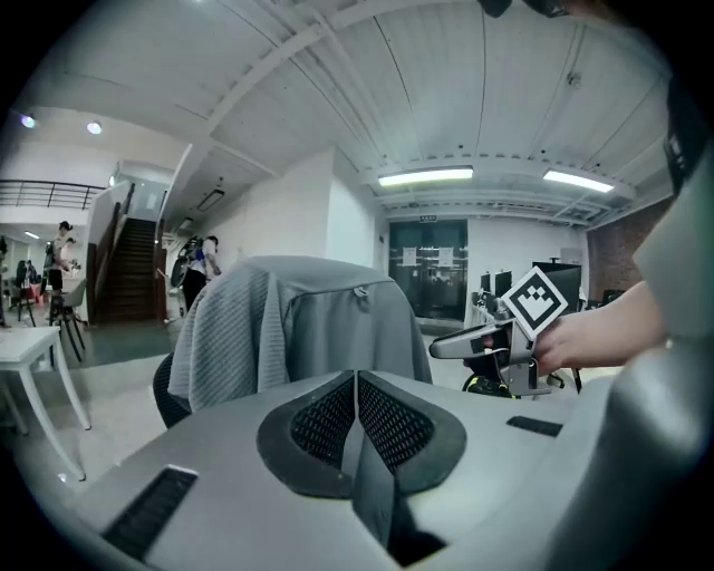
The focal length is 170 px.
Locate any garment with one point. (312, 325)
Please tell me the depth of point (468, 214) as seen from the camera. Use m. Its depth is about 3.03 metres.
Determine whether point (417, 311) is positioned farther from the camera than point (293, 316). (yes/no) yes
